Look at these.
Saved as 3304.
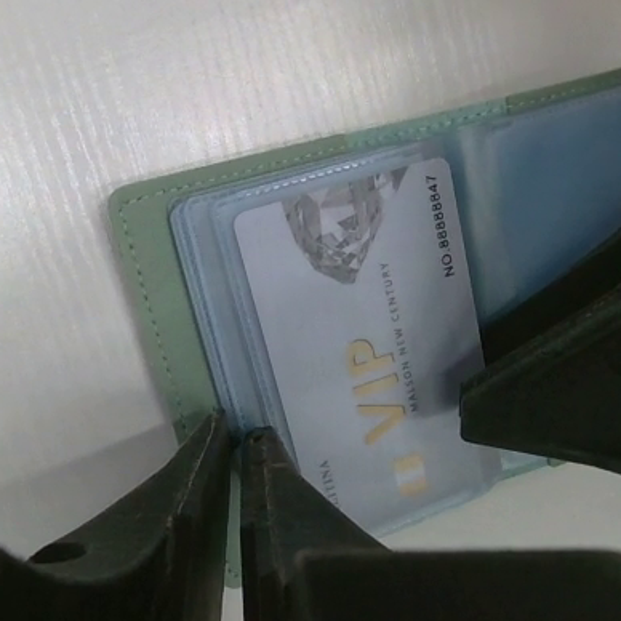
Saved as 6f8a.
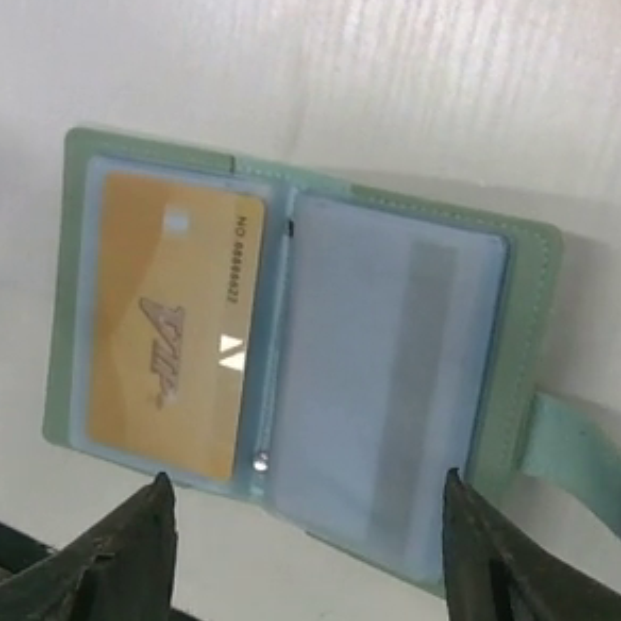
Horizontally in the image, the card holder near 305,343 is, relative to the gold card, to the right.
